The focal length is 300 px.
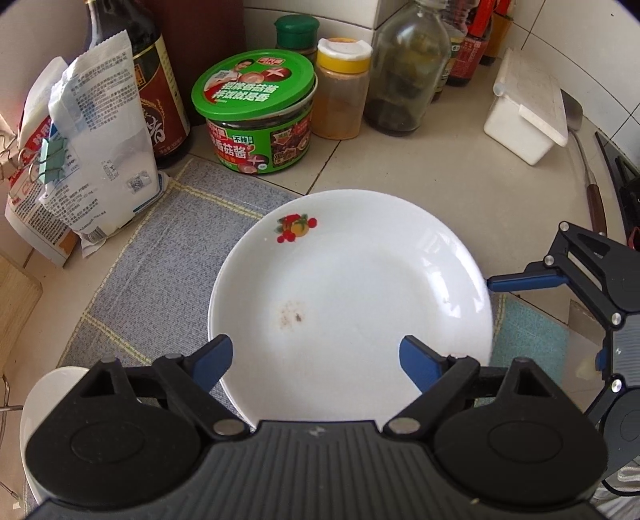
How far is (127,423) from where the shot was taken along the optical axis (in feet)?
0.164

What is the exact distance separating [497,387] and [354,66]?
23.6cm

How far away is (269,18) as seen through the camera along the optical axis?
0.223m

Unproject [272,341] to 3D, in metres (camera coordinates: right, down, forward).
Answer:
(-0.029, 0.049, 0.187)

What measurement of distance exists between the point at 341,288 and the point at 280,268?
43mm

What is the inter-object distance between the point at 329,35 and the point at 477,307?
269 millimetres

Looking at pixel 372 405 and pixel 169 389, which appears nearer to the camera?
pixel 169 389

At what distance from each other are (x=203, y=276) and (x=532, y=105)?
374 mm

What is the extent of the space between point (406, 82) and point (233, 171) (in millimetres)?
176

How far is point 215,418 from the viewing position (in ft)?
0.196

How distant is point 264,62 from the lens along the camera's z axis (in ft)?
0.672

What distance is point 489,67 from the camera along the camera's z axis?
398 mm

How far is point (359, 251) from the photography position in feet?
0.689

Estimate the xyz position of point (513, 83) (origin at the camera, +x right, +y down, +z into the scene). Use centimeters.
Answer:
(22.8, -21.2, 24.3)

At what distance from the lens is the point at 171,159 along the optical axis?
0.800 feet

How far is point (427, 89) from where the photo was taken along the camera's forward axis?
0.228 metres

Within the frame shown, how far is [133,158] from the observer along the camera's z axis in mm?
186

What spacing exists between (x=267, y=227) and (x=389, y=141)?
17.0 cm

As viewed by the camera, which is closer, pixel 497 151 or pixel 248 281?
pixel 248 281

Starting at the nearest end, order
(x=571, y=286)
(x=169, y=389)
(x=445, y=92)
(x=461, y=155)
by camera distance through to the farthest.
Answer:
(x=169, y=389) → (x=571, y=286) → (x=461, y=155) → (x=445, y=92)

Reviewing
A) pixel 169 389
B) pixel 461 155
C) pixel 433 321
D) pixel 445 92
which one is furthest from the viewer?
pixel 445 92

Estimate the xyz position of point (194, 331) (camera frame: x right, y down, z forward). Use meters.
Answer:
(-0.086, 0.046, 0.195)
